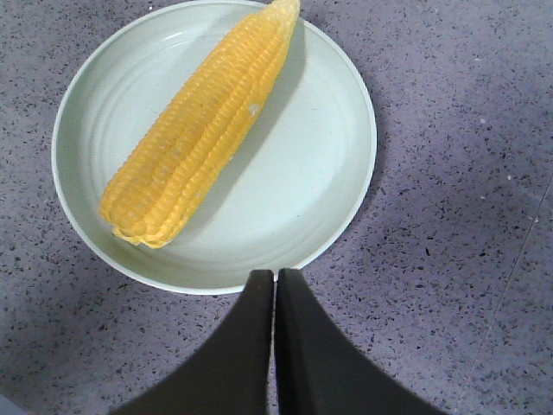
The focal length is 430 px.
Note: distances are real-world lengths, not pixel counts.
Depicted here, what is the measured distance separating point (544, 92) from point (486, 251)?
0.412 feet

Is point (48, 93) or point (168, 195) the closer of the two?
point (168, 195)

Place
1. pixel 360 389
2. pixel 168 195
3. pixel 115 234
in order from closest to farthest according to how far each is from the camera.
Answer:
pixel 360 389, pixel 168 195, pixel 115 234

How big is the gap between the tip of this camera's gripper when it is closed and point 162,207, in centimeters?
12.3

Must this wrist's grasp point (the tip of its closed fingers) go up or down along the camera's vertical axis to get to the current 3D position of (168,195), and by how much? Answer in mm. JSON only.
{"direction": "up", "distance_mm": 28}

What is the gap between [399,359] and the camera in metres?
0.25

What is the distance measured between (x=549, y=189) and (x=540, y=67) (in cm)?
9.3

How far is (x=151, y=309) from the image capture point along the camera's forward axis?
0.26 meters

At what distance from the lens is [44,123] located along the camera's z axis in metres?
0.29

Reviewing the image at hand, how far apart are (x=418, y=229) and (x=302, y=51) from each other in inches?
5.53

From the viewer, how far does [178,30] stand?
0.30 m

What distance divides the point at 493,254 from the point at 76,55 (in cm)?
31.2

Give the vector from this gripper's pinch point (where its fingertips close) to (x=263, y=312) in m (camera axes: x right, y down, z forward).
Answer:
(-0.003, -0.004, -0.029)

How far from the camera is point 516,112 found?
295 mm

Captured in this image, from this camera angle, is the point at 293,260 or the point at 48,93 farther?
the point at 48,93

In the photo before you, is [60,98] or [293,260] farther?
[60,98]

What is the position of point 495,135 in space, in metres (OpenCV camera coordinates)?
(0.148, -0.039, 0.290)

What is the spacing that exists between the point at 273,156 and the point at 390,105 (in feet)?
0.30

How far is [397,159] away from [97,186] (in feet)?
0.63

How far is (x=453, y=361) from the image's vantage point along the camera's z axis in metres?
0.25

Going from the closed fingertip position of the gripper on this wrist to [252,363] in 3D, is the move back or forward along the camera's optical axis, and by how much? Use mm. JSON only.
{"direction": "back", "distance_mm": 49}

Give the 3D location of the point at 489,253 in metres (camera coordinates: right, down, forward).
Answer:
(0.131, 0.038, 0.265)

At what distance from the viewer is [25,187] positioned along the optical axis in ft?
0.91

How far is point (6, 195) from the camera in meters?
0.28

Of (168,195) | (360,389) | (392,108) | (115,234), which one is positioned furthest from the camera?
(392,108)

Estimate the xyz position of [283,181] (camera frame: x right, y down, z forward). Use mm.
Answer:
(5, -7, 273)

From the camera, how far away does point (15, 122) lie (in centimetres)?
29.3
